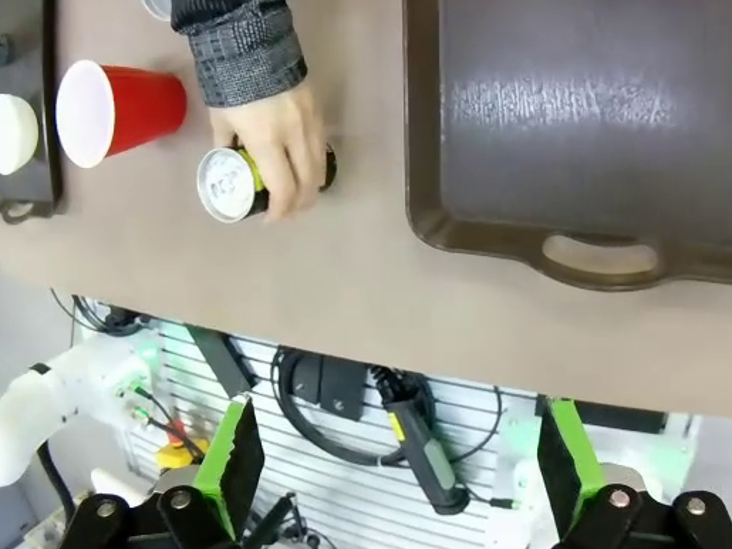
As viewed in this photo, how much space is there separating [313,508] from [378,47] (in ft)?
2.40

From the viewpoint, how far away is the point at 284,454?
79.6cm

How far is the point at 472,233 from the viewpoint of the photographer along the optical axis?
0.38m

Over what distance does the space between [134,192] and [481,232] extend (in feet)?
1.32

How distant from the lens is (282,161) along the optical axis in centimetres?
33.5

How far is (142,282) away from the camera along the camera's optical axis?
594mm

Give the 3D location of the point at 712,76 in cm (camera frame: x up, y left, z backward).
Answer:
(13.4, -23.1, -27.2)

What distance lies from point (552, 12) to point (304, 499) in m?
0.80

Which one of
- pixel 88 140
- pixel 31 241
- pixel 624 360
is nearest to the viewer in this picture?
pixel 624 360

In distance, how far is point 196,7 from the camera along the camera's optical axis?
28.0cm

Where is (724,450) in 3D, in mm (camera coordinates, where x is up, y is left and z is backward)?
(-514, -1030, -1179)

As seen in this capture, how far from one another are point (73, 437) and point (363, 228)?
3.33m

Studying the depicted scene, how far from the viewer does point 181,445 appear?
2.772 feet

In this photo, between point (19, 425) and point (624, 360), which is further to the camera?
point (19, 425)

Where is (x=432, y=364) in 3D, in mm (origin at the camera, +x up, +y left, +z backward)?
(-79, -58, -444)

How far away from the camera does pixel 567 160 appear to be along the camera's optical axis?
1.112ft

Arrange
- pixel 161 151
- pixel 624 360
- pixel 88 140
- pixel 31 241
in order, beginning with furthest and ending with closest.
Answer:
pixel 31 241 → pixel 161 151 → pixel 88 140 → pixel 624 360

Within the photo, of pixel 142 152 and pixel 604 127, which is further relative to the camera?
pixel 142 152

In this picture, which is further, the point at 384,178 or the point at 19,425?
the point at 19,425

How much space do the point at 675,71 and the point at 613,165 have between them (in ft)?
0.27

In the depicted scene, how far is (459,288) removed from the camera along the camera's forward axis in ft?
1.35

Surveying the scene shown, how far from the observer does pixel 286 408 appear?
2.376 feet

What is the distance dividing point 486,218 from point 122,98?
319mm
